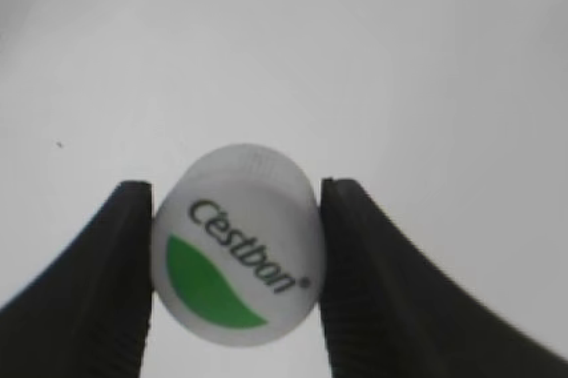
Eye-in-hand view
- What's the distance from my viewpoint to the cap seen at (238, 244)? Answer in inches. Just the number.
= 4.2
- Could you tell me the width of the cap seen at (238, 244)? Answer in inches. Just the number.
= 1.1
